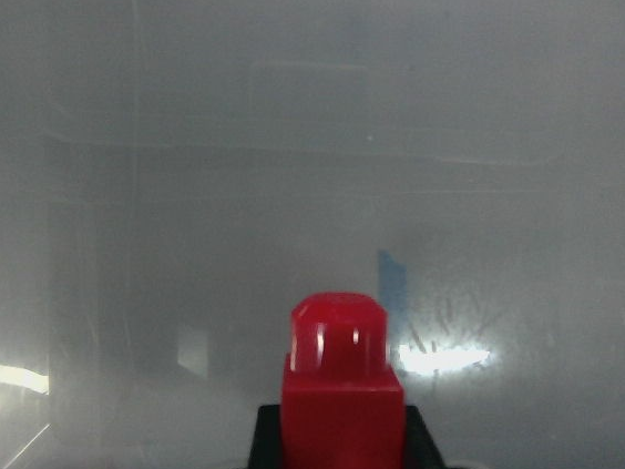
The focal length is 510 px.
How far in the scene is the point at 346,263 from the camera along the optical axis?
0.179 meters

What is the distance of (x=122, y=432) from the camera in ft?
0.578

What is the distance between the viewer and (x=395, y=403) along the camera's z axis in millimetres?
133

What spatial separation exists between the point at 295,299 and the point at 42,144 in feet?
0.324

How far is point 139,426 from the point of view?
0.580 ft

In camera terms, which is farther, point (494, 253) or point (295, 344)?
point (494, 253)

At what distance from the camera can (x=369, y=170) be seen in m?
0.178

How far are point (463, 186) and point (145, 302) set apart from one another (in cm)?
11.7

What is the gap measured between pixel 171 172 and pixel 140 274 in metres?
0.036

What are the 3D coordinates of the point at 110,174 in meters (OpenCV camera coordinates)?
(-0.068, -0.020, 0.171)

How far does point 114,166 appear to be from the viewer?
17.1 cm

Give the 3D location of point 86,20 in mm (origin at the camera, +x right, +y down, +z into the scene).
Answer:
(-73, -70, 167)

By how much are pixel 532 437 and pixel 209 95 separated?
0.553 feet

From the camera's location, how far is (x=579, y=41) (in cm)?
18.1

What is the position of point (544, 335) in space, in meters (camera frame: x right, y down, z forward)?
(0.084, 0.037, 0.187)

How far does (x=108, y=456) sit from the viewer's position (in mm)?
176

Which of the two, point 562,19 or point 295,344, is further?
point 562,19

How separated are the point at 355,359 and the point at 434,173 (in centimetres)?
7.6

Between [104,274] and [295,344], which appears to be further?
[104,274]

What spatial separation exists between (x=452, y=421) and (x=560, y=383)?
0.139ft

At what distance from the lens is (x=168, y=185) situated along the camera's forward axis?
0.566ft
